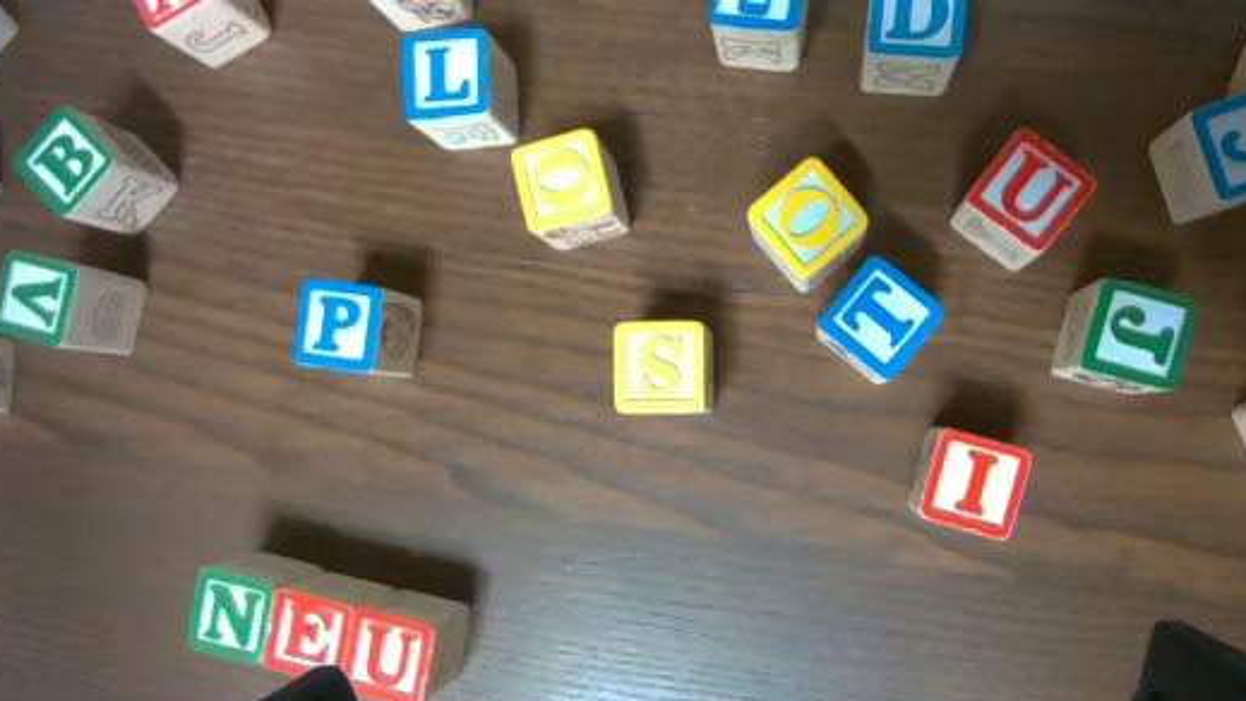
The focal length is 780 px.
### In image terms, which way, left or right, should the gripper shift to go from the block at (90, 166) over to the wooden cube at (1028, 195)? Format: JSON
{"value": "right"}

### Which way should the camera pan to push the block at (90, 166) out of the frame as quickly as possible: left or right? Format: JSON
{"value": "right"}

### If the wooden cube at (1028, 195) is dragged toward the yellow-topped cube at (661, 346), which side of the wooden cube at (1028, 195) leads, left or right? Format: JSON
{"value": "left"}

